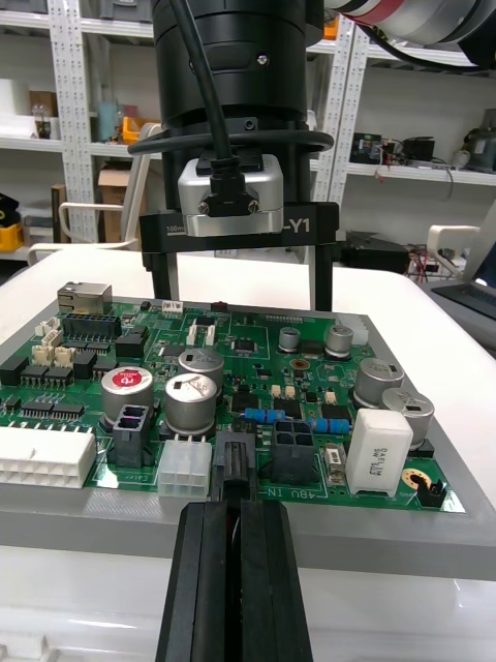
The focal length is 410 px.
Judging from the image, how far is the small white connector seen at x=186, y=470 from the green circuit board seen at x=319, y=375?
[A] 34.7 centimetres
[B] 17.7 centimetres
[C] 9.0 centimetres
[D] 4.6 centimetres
[C] 9.0 centimetres
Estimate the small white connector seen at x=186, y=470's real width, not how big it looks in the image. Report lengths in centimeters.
1.5 centimetres
